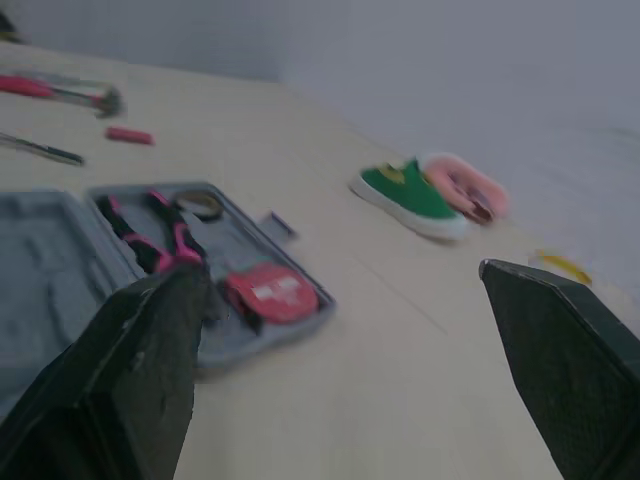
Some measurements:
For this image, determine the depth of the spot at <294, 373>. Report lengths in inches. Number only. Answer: 10
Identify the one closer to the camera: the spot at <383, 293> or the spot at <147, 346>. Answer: spot at <147, 346>
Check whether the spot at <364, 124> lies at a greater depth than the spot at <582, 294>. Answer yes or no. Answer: Yes.
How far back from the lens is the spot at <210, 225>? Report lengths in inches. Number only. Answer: 13
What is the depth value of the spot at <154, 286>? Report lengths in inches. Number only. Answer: 3
